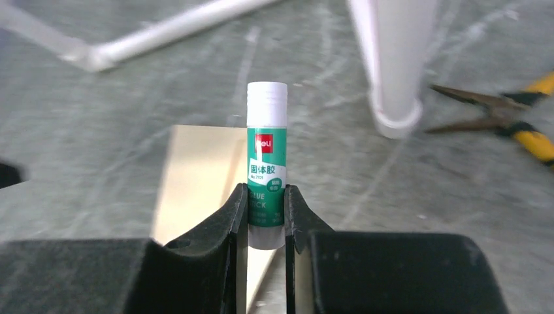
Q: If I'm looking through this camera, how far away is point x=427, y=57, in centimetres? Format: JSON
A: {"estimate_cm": 27.5}
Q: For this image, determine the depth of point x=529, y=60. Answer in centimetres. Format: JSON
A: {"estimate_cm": 24.7}
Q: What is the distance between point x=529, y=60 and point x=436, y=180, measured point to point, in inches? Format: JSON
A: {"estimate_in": 5.2}
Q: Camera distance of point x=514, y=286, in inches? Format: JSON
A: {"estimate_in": 8.6}
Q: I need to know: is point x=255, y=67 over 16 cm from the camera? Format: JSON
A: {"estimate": true}
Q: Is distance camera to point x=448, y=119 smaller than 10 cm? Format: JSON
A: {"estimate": false}
